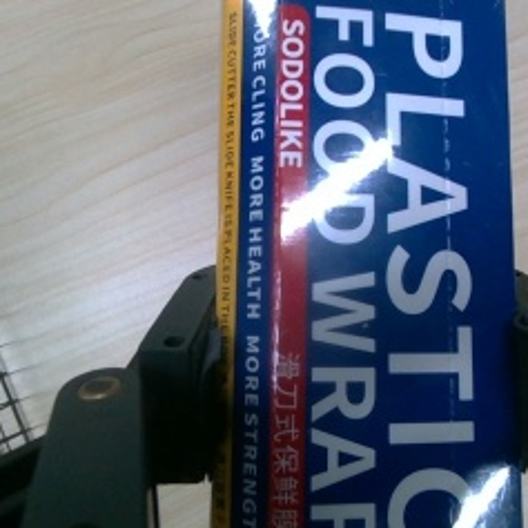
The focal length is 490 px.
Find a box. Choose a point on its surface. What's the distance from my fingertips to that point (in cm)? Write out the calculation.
Where the fingertips would meet: pixel (346, 299), depth ~ 11.4 cm
Box: pixel (366, 272), depth ~ 8.1 cm
Forward = object depth - fingertip depth = 8.1 - 11.4 = -3.3 cm
Right of the fingertips ~ 0.1 cm
Down from the fingertips ~ -0.7 cm
Total distance = sqrt(forward**2 + right**2 + down**2) = sqrt((-3.3)**2 + 0.1**2 + (-0.7)**2) = 3.4 cm
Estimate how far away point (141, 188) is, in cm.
22.9
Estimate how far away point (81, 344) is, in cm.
22.0
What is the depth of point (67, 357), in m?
0.219
